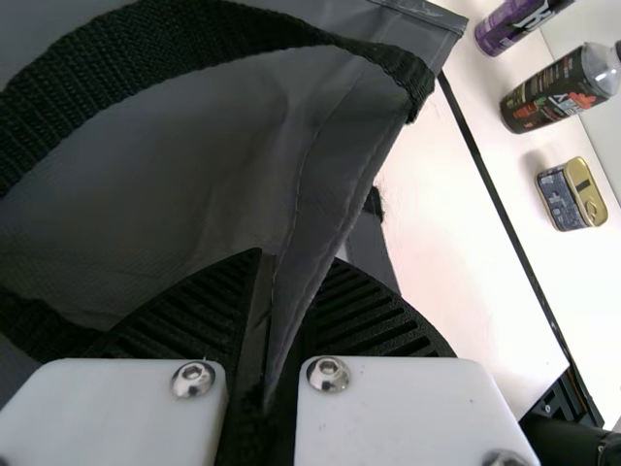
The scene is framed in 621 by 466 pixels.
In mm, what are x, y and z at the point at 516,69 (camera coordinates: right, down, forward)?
(325, -249, 591)

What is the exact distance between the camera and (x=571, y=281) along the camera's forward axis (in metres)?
0.542

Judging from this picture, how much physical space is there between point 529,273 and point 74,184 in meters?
0.520

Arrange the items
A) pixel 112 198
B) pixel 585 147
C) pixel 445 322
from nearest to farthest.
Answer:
pixel 112 198
pixel 445 322
pixel 585 147

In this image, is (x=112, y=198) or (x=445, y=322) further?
(x=445, y=322)

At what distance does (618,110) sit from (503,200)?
0.318 metres

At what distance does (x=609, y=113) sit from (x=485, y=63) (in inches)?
10.14

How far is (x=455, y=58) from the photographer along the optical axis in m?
0.523

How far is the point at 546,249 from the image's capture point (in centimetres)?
52.7

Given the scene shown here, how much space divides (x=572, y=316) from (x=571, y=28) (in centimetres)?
47.2

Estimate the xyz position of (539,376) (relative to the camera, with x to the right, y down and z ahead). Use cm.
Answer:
(28.4, 18.5, 46.4)

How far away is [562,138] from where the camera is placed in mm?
610

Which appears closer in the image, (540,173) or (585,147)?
(540,173)

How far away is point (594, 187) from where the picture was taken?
20.73 inches

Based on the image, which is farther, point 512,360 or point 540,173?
point 540,173

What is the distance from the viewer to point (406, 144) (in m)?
0.439

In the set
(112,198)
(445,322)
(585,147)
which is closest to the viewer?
(112,198)

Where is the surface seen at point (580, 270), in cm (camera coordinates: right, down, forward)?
(40.1, 6.4, 55.7)

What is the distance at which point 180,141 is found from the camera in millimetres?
195

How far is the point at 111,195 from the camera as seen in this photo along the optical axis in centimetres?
17.7

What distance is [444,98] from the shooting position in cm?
49.1

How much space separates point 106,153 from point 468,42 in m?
0.545

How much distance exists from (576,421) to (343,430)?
0.580 metres
